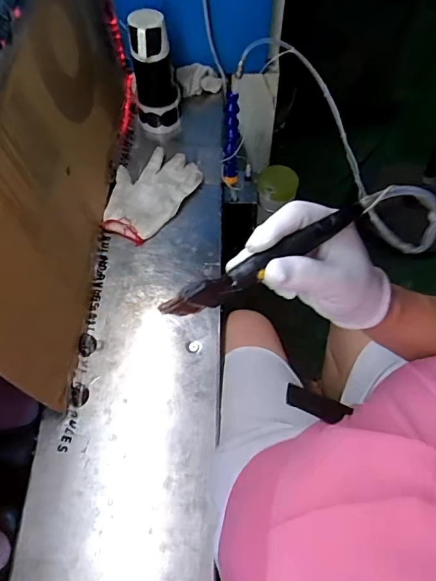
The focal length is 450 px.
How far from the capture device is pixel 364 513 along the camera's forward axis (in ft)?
0.81

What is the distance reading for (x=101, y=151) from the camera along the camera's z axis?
78.0 centimetres

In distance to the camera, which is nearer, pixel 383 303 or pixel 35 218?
pixel 383 303

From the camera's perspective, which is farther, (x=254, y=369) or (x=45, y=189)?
(x=254, y=369)

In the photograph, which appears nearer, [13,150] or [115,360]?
[13,150]

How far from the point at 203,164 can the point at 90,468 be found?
21.12 inches

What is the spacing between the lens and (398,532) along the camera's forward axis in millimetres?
225

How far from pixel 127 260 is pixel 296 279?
1.575ft

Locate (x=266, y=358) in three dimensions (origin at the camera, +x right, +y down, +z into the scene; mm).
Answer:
(73, 103, 680)

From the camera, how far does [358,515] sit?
0.25 m

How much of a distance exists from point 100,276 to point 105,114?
0.31 meters

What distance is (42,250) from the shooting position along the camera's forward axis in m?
0.55

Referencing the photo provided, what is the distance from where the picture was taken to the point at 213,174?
820mm

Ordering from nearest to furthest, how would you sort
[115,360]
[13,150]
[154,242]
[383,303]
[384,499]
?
[384,499] → [383,303] → [13,150] → [115,360] → [154,242]

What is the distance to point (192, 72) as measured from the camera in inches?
36.23

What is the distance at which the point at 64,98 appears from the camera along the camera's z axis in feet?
2.07

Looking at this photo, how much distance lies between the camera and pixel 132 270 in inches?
28.56

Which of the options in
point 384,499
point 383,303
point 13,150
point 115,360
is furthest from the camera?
point 115,360

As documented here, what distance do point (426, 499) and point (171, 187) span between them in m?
0.66

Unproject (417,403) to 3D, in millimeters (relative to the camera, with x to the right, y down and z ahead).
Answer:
(141, 80, 321)

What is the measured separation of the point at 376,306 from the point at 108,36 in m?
0.74

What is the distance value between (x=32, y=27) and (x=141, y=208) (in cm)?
30.6

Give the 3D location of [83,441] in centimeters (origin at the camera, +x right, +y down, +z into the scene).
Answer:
(-17.5, 19.7, 59.2)
